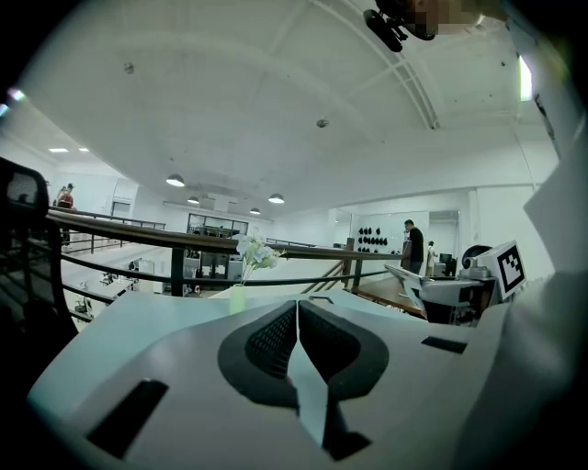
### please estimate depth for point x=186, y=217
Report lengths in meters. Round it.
About 5.22 meters.

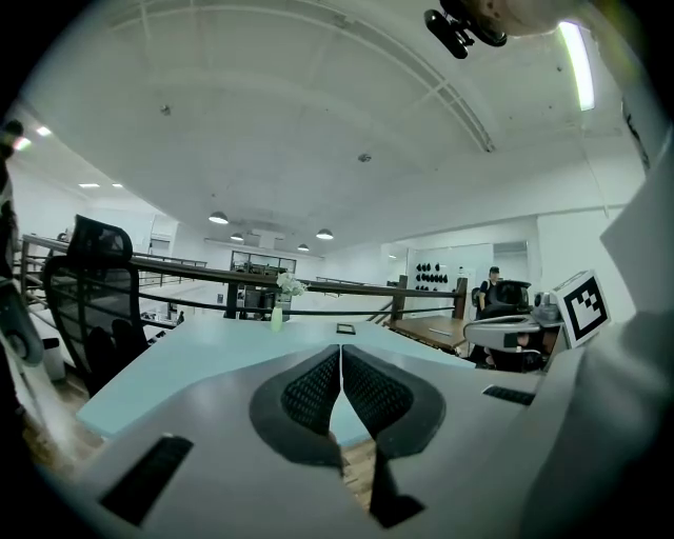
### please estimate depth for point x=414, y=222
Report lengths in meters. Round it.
About 3.56 meters.

